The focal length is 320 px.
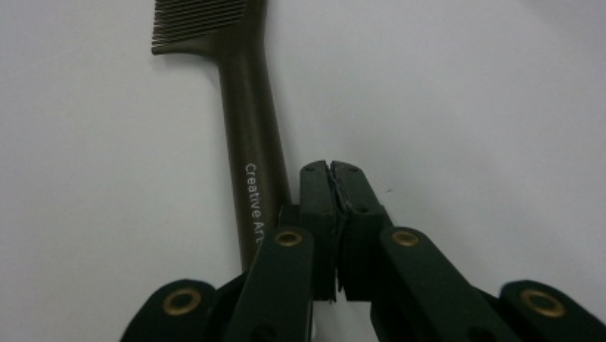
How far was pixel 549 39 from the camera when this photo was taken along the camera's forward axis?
0.475ft

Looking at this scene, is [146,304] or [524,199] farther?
[524,199]

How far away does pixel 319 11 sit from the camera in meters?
0.146

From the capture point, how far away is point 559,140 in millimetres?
130

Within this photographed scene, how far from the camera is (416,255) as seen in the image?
0.211 feet

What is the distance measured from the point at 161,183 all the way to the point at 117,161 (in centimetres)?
2.0

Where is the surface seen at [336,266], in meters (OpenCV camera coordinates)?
(0.008, 0.023, 0.079)

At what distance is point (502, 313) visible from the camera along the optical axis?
57 mm

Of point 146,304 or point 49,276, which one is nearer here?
point 146,304

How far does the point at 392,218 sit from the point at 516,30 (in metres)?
0.108

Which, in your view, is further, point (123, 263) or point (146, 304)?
point (123, 263)

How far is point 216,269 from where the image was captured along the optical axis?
0.112 m

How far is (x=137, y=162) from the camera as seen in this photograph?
12.3cm

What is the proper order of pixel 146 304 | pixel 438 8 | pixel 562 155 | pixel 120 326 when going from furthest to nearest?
1. pixel 438 8
2. pixel 562 155
3. pixel 120 326
4. pixel 146 304

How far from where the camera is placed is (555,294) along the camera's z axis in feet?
0.187

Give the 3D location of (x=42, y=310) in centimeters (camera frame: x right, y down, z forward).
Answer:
(-8.8, 4.7, 10.7)

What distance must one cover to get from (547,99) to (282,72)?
113 mm

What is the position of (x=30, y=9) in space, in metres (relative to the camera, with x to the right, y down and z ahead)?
(-0.123, -0.073, 0.142)

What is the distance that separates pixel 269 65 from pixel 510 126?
10.4 cm

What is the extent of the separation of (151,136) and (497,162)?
137mm

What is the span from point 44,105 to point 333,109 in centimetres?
11.8

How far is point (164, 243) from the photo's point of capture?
114mm

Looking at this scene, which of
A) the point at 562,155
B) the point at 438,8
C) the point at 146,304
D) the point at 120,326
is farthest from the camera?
the point at 438,8
